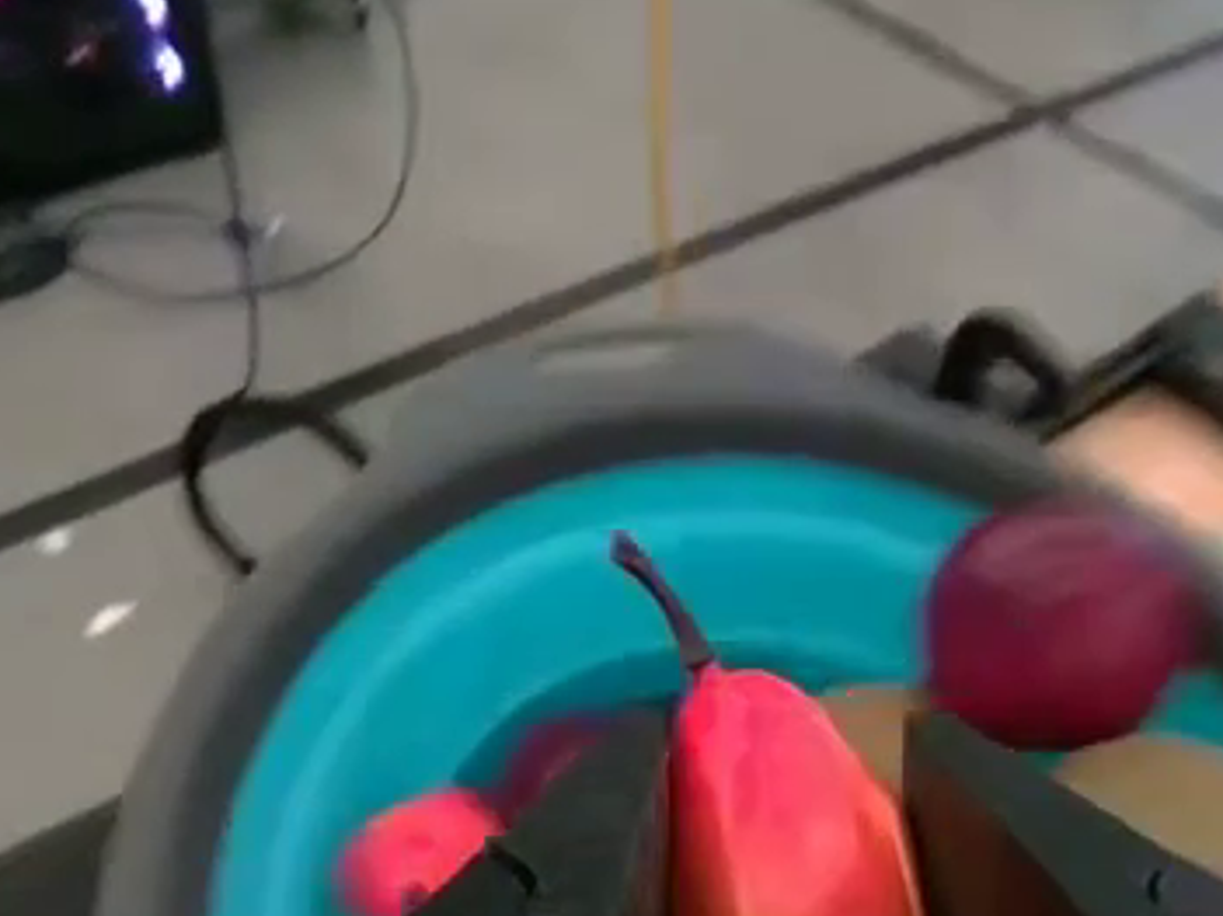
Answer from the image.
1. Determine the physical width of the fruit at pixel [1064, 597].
about 46 mm
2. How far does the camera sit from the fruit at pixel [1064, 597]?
about 188 mm
